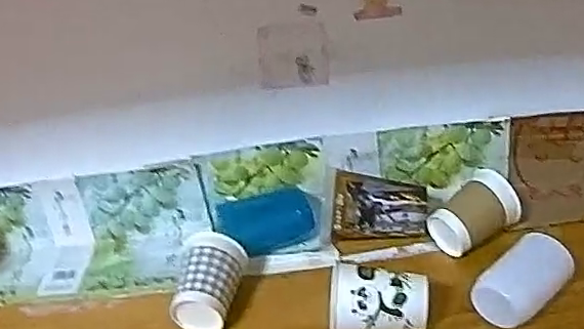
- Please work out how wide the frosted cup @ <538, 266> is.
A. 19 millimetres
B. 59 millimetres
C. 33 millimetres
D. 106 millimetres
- B.
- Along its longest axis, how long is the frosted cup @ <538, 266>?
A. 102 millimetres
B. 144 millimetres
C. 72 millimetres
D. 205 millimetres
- A.
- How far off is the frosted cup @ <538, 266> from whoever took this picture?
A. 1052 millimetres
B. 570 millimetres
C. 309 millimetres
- B.
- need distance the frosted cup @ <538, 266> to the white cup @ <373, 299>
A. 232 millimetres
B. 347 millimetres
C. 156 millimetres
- C.
